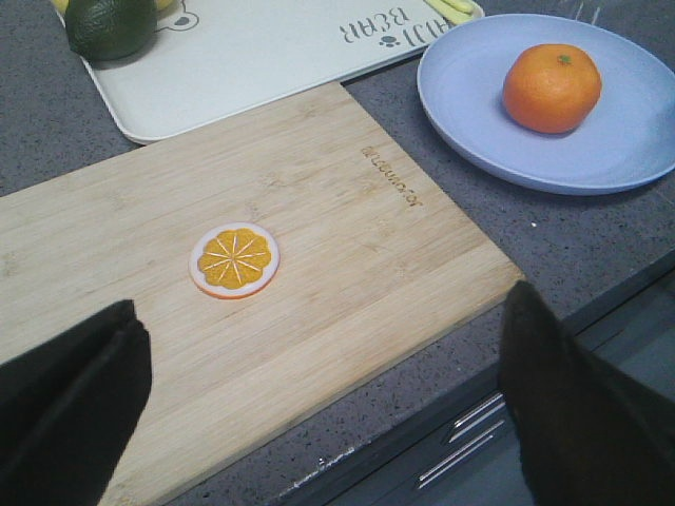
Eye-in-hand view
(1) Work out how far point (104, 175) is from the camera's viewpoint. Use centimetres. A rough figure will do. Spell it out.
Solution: thirty-eight centimetres
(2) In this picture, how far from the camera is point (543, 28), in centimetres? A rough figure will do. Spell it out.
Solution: fifty centimetres
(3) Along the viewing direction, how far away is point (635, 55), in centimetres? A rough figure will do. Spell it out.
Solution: forty-seven centimetres
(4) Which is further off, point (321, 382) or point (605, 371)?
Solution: point (321, 382)
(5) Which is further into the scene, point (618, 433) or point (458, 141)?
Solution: point (458, 141)
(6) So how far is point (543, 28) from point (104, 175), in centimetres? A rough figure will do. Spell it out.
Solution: forty-one centimetres
